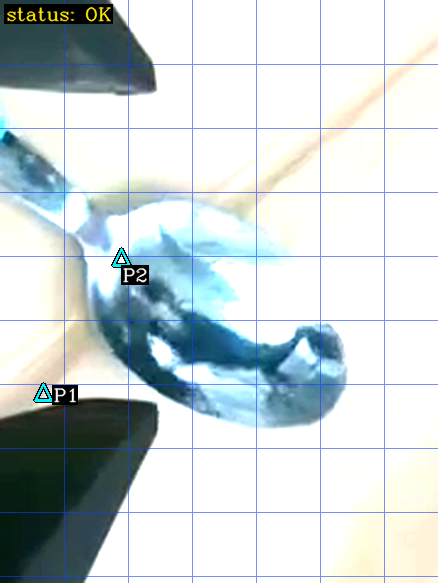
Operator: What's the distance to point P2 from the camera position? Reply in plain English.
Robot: Roughly 154 millimetres.
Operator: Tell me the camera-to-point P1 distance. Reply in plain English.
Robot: Its depth is about 153 millimetres.
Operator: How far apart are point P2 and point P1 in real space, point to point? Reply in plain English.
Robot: That's roughly 29 millimetres.
